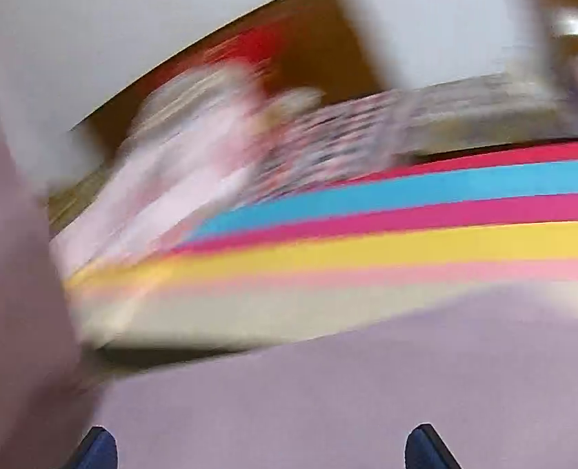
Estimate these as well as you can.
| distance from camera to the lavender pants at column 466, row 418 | 14 cm |
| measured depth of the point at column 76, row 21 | 154 cm |
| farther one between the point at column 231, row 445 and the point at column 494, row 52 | The point at column 494, row 52 |
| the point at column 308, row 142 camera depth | 116 cm |
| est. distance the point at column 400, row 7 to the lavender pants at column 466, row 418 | 140 cm |
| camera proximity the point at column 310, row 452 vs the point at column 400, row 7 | The point at column 310, row 452 |
